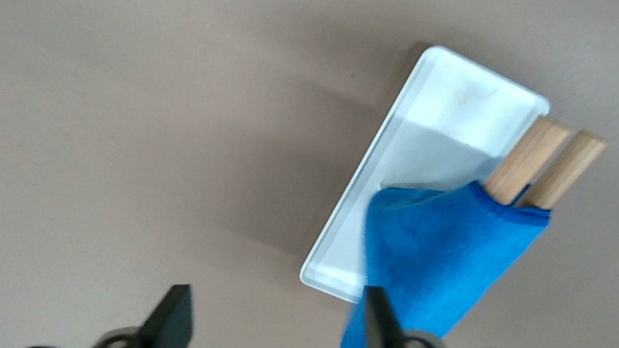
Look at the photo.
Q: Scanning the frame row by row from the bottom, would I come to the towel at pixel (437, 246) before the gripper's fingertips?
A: no
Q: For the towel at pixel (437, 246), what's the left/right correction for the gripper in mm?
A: right: 85 millimeters
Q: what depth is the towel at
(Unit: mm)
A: 223 millimeters
